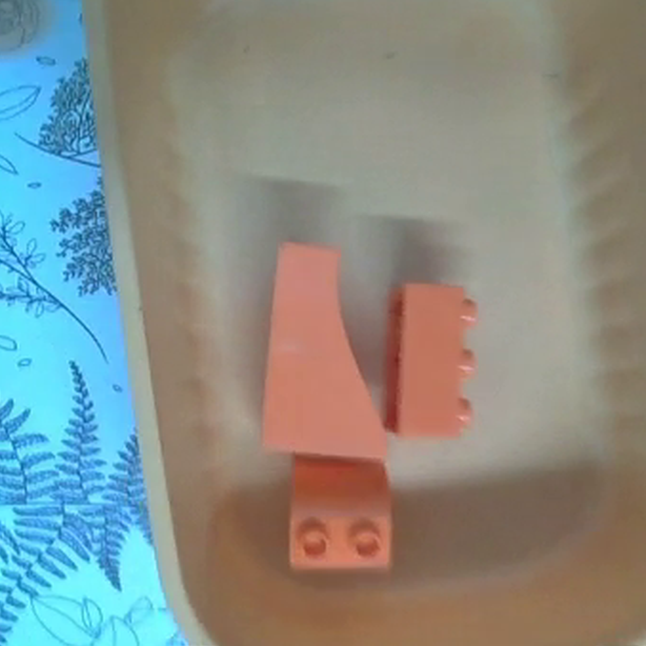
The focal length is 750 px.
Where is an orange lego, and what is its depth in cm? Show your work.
Location: (321, 414)
Edges: (324, 248), (324, 456)
Apparent size = 456 − 248 = 208 px
Actual size ≈ 6.3 cm
Distance from the camera = focal length × actual size / apparent size = 750 × 6.3 / 208 = 22.7 cm
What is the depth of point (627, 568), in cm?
24.2
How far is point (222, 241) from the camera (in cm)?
25.3
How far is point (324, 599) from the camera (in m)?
0.259
